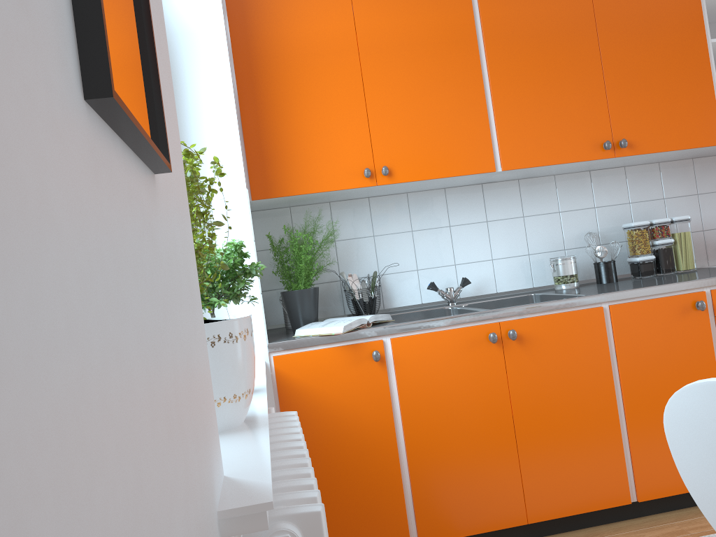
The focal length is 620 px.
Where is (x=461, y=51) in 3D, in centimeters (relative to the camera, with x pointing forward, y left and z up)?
(263, -52, 89)

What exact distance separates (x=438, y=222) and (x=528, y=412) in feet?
3.37

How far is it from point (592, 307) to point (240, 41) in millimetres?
1737

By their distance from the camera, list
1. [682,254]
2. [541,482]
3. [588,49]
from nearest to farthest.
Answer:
[541,482]
[588,49]
[682,254]

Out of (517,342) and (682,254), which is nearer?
(517,342)

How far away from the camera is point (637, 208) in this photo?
10.1ft

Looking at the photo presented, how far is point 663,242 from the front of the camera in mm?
2874

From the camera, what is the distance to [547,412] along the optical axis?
2292 millimetres

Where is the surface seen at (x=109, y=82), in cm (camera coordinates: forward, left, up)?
(37, 14, 11)

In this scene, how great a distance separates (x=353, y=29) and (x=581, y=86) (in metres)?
1.02

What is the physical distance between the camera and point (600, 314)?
2334 millimetres

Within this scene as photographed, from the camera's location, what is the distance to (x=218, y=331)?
1.14 meters

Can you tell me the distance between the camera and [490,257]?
9.80ft

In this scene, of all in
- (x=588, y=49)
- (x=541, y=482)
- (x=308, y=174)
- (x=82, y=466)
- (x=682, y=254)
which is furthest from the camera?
(x=682, y=254)

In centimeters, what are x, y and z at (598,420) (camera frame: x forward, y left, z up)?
(232, -97, -59)

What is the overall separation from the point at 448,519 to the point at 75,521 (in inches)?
86.5

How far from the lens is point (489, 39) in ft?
8.69

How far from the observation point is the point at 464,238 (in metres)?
2.97

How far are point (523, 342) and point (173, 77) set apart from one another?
1581 millimetres

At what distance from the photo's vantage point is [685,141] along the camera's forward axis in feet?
9.01

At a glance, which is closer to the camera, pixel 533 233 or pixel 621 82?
pixel 621 82

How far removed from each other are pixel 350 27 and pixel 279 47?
31 cm

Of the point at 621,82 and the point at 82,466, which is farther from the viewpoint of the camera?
the point at 621,82
